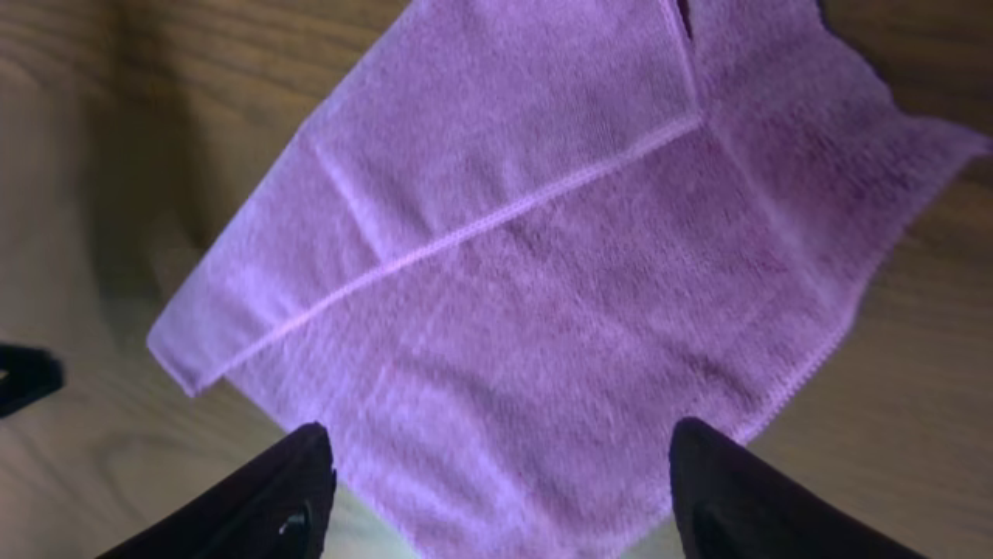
In the photo, does the purple microfibre cloth at (543, 264) need to be moved right or left to come in line with the stationary gripper? Answer: Left
If we drive the gripper forward 0.3 meters, do the fingertips go past the point where they'd be even with the stitched hem? Answer: Yes
Does a forward move of 0.3 meters take the gripper's fingertips past the purple microfibre cloth at (543, 264)? Answer: Yes
